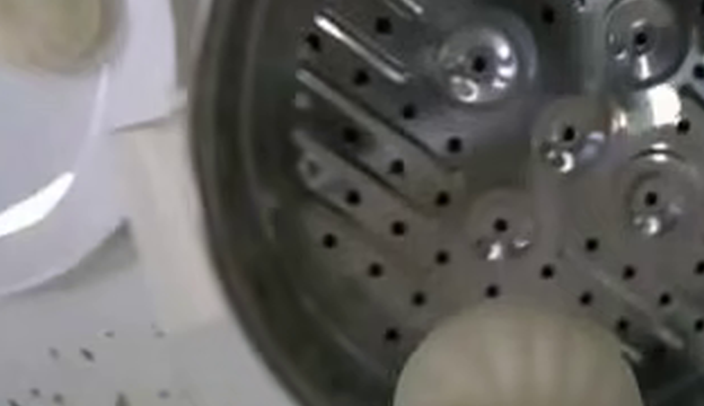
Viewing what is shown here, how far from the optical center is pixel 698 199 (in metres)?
0.33

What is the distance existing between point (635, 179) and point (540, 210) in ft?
0.15

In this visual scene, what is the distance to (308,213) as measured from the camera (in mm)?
346

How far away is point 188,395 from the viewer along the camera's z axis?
537mm

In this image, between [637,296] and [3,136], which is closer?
[637,296]

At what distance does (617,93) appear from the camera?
12.63 inches

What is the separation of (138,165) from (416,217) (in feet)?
0.40

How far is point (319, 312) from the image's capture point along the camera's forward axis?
357 mm

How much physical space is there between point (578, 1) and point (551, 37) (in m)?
0.02

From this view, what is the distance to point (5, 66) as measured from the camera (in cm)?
47.4

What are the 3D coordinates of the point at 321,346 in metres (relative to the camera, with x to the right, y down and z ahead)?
(-0.013, 0.064, 0.334)

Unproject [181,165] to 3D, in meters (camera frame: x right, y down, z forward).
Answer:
(-0.060, -0.013, 0.285)

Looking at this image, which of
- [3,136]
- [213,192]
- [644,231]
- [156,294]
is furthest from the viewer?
[3,136]

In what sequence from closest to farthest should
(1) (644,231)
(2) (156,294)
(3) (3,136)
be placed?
(2) (156,294) → (1) (644,231) → (3) (3,136)

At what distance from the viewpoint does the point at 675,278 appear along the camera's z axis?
1.114 feet

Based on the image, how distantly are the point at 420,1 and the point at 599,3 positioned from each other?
77 mm

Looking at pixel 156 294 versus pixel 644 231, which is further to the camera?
pixel 644 231

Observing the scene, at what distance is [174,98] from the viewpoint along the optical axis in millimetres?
454

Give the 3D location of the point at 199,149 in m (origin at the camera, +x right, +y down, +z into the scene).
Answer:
(-0.050, -0.017, 0.267)

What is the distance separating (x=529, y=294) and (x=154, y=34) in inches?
10.15

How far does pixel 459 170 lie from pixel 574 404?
14.7cm

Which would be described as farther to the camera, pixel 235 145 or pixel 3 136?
pixel 3 136

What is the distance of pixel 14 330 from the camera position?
52.9 cm
